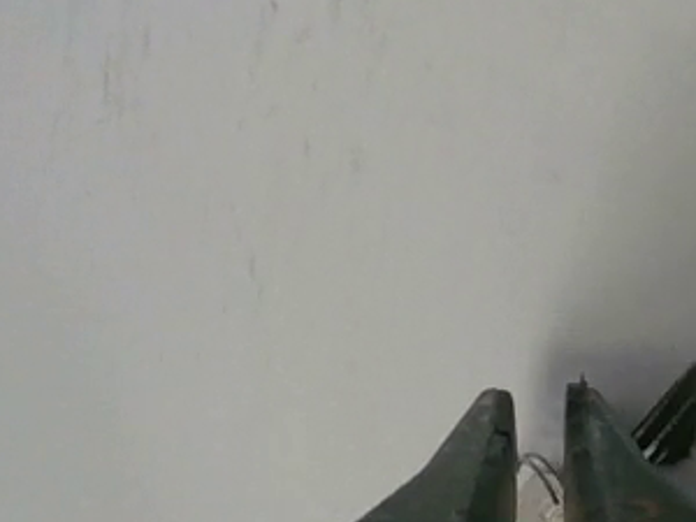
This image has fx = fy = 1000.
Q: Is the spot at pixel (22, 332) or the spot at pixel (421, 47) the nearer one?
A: The spot at pixel (421, 47).
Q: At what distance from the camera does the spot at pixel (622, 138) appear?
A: About 5.4 inches.
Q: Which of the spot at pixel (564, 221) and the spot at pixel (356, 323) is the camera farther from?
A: The spot at pixel (356, 323).
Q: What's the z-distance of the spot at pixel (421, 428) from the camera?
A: About 7.0 inches.
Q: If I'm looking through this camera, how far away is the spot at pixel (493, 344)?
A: About 6.3 inches.
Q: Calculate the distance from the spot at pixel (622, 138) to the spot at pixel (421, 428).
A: About 2.6 inches.
